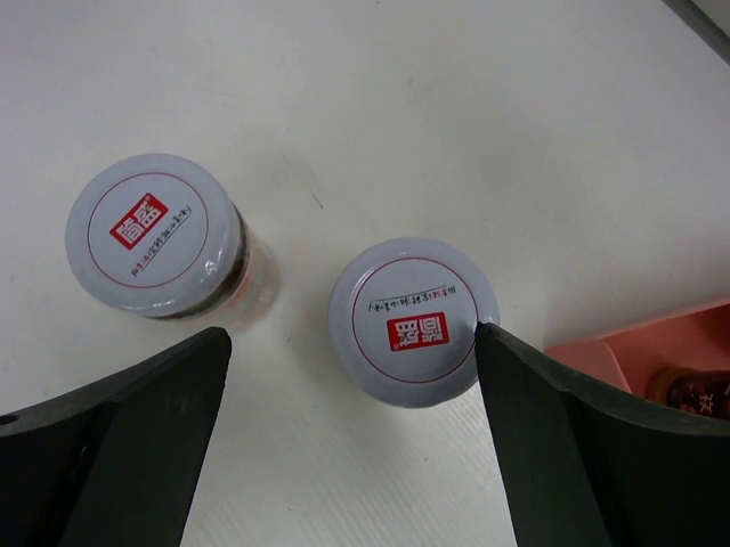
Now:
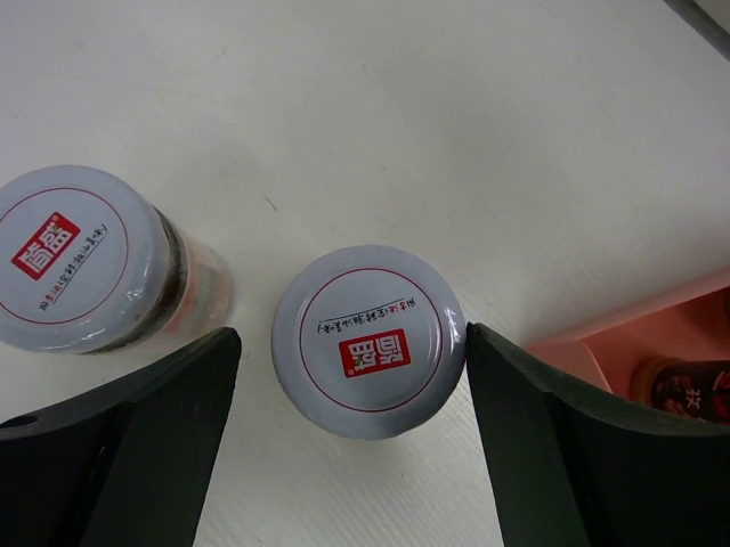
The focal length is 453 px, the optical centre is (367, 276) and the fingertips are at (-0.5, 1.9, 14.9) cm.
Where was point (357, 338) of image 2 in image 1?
[403, 317]
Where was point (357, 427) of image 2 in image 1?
[399, 395]
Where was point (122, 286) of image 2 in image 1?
[201, 259]
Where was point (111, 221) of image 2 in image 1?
[194, 203]
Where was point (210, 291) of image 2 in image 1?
[263, 275]
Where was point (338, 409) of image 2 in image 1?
[383, 379]
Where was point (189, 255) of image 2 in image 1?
[252, 240]
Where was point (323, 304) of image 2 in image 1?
[374, 286]
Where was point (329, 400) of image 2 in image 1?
[375, 370]
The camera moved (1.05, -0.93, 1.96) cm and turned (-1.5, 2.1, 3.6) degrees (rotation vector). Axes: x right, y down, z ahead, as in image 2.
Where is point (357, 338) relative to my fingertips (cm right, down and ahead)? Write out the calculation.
Same point in image 1: (403, 317)
Lens distortion: small
With the camera's turn undone = (403, 317) rotated by (1.5, -2.1, -3.6) degrees = (388, 303)
Disparity in y = 303 - 338 = -35 px
Pixels from centre = 303 - 276 = 27 px
Depth = (focal length × move down - pixels from centre × move ahead) / disparity = (453 × (-0.93) - 27 × 1.96) / (-35) = (-421.29 - 52.92) / (-35) = -474.21 / (-35) = 13.5 cm
Right of the camera = (x - centre x) × depth / focal length = (357 - 367) × 13.5 / 453 = -0.3 cm
Down from the camera = (y - centre y) × depth / focal length = (338 - 276) × 13.5 / 453 = 1.8 cm
Offset = (right, down, depth) - fingertips = (-0.3, 1.8, 13.5) - (-0.5, 1.9, 14.9) = (0.2, -0.1, -1.4) cm
Would the fingertips close on that exact spot? maybe
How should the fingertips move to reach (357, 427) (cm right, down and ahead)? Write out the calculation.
Same point in image 1: (399, 395)
Lens distortion: small
With the camera's turn undone = (399, 395) rotated by (1.5, -2.1, -3.6) degrees = (389, 380)
Disparity in y = 380 - 427 = -47 px
Pixels from centre = 380 - 276 = 104 px
Depth = (focal length × move down - pixels from centre × move ahead) / disparity = (453 × (-0.93) - 104 × 1.96) / (-47) = (-421.29 - 203.84) / (-47) = -625.13 / (-47) = 13.3 cm
Right of the camera = (x - centre x) × depth / focal length = (357 - 367) × 13.3 / 453 = -0.3 cm
Down from the camera = (y - centre y) × depth / focal length = (427 - 276) × 13.3 / 453 = 4.4 cm
Offset = (right, down, depth) - fingertips = (-0.3, 4.4, 13.3) - (-0.5, 1.9, 14.9) = (0.2, 2.5, -1.6) cm
Would the fingertips close on that exact spot? maybe
